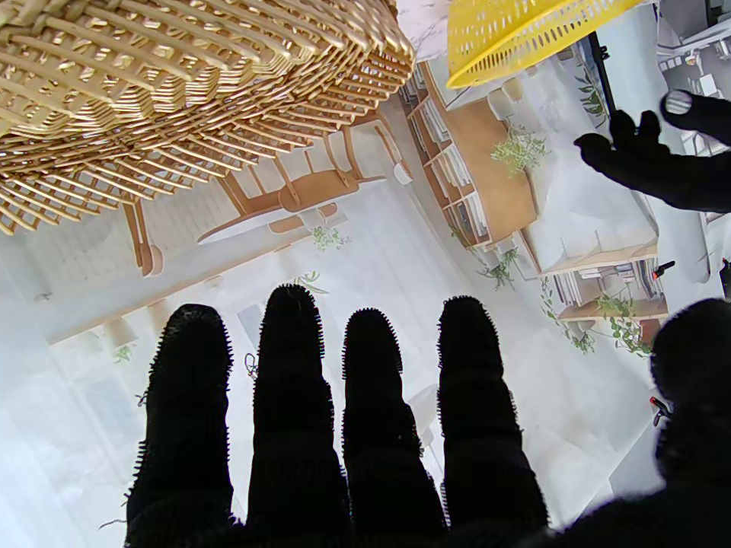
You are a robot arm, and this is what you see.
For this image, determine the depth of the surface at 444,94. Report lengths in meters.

Roughly 1.030 meters.

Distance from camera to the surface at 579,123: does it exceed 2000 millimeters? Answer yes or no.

No.

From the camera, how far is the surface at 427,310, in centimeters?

Roughly 83.8 centimeters.

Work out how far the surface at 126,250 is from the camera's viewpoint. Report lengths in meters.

Roughly 0.632 meters.

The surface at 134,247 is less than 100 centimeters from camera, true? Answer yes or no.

Yes.

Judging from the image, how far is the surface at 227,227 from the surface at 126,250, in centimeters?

Roughly 14.6 centimeters.

